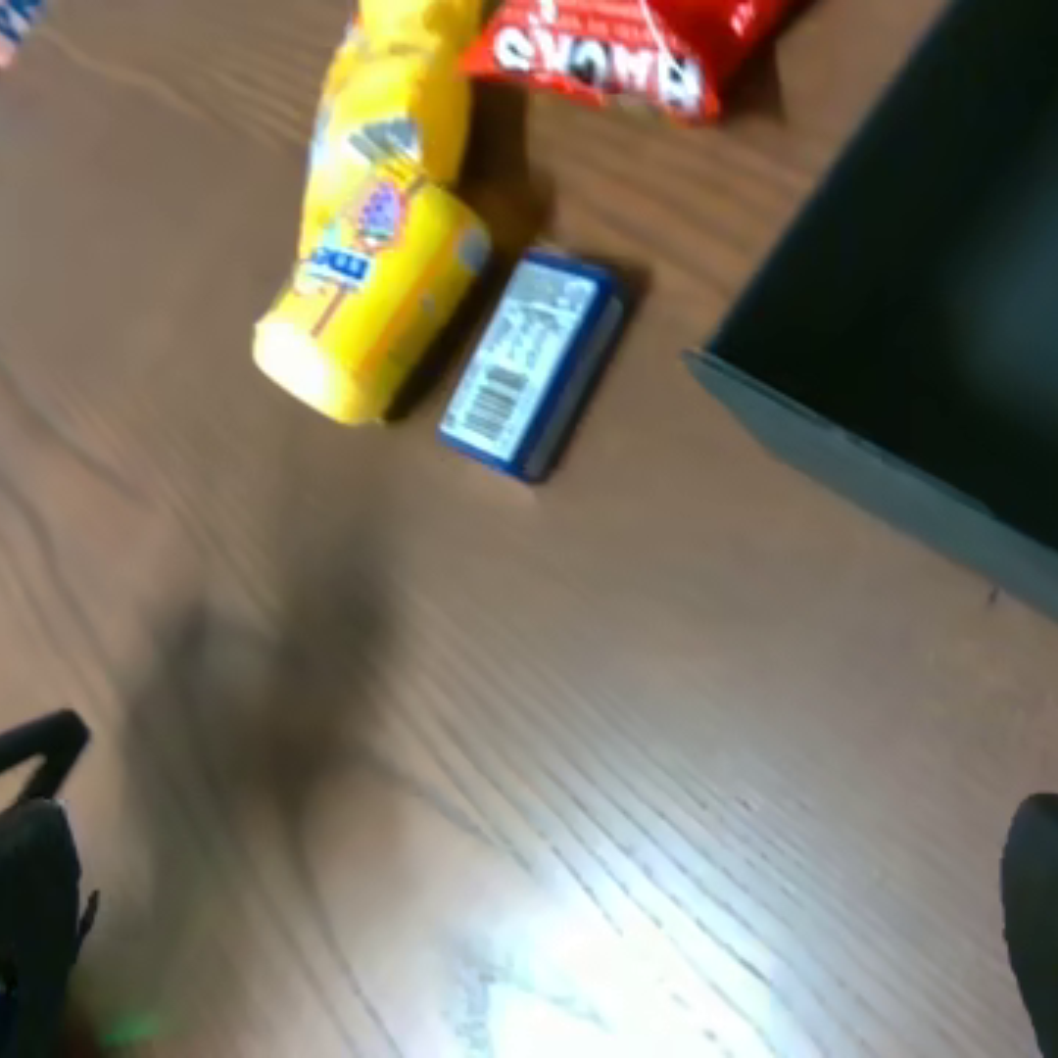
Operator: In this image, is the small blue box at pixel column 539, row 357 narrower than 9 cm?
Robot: Yes.
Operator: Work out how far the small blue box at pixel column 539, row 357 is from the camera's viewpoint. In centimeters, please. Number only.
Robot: 32.7
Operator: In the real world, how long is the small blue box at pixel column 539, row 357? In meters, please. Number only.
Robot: 0.076
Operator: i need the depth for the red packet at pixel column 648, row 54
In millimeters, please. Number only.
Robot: 318
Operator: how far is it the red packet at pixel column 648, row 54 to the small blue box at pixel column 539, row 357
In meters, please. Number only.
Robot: 0.107
